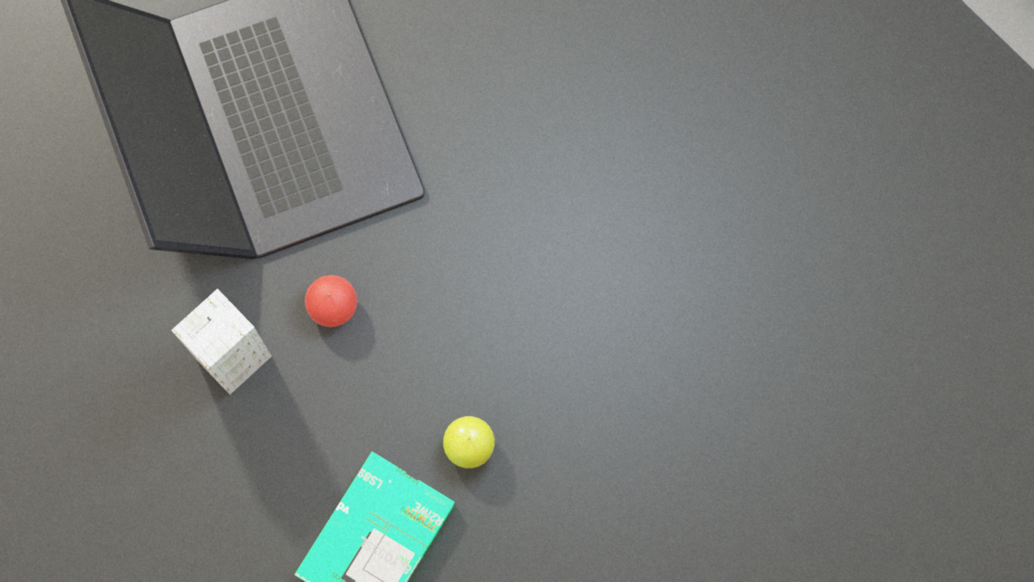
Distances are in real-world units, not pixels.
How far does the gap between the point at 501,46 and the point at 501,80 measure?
0.050m

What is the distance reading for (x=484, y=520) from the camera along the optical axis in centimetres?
198.2

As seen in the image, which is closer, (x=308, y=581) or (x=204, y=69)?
(x=308, y=581)

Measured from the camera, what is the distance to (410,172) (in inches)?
81.63

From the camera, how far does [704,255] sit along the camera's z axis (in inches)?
81.70

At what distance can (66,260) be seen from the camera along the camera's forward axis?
204.0 centimetres

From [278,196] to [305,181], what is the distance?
0.132ft

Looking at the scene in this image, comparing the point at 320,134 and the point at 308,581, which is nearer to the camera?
the point at 308,581

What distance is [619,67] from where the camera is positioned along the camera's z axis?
2.132 meters

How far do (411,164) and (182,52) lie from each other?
348 mm

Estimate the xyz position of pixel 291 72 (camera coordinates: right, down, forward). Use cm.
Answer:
(-30.5, -29.5, 209.8)

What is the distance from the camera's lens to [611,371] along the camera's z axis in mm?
2034

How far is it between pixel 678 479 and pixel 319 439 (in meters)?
0.466

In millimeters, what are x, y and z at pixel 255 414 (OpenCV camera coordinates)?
(-338, 160, 2002)

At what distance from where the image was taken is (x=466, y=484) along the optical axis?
78.44 inches

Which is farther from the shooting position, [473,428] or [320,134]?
[320,134]

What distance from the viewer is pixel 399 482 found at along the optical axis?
1.962 meters
